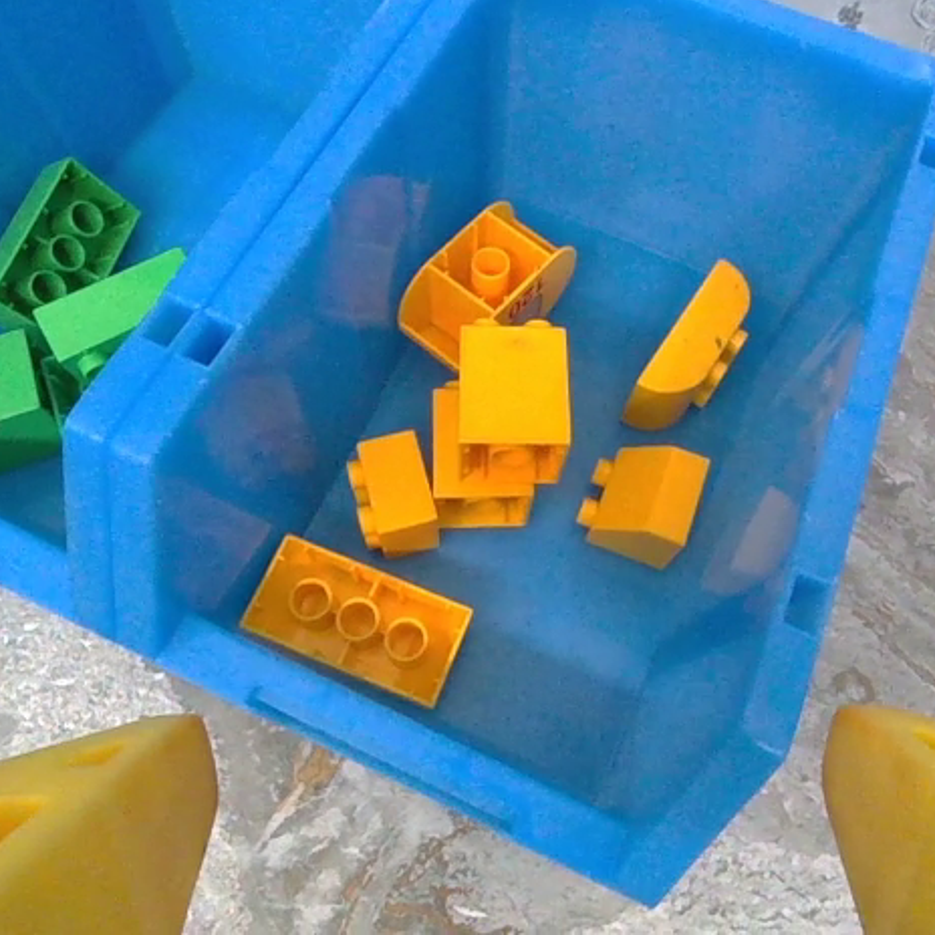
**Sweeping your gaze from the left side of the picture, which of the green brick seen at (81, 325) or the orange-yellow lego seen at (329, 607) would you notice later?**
the orange-yellow lego

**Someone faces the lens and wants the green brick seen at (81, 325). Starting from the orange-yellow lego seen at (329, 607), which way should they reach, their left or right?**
right

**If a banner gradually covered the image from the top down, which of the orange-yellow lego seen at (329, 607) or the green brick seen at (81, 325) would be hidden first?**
the green brick

